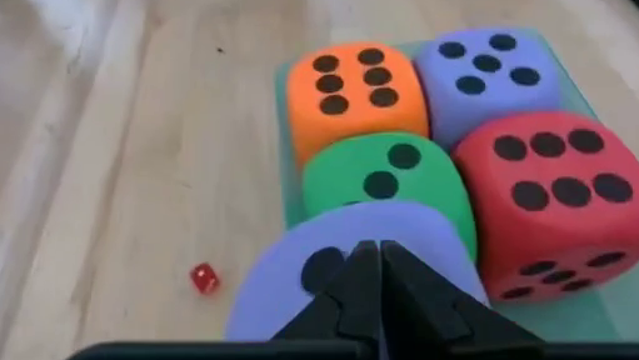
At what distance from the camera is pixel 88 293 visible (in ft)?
0.866

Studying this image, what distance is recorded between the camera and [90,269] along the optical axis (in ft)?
0.900

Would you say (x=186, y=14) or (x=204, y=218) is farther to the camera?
(x=186, y=14)

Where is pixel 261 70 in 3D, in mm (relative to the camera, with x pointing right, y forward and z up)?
(-52, 380, 100)

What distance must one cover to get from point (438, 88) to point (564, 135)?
6.8 cm

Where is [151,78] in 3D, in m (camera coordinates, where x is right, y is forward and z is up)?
(-0.157, 0.392, 0.096)

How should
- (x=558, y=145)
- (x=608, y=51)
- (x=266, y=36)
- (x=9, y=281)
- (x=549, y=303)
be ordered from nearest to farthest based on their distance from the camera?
(x=558, y=145) < (x=549, y=303) < (x=9, y=281) < (x=608, y=51) < (x=266, y=36)

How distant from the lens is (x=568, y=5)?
0.383 metres

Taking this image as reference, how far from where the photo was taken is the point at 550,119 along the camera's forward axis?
0.198 metres

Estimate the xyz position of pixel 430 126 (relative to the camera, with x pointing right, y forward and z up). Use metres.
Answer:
(0.062, 0.224, 0.029)

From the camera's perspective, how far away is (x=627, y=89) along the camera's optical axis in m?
0.312

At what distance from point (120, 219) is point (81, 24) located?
0.280 m

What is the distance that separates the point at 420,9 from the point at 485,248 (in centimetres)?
30.3

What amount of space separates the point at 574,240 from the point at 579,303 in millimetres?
86

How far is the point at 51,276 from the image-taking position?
0.274m

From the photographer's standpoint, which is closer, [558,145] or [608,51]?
[558,145]

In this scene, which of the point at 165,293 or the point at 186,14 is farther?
the point at 186,14

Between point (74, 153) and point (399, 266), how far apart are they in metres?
0.341

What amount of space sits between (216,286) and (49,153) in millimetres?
205

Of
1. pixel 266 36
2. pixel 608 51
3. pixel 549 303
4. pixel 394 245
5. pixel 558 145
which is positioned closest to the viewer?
pixel 394 245

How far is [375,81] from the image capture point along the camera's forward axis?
23.0 cm

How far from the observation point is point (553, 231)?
0.543ft

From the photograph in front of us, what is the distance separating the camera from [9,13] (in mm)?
487
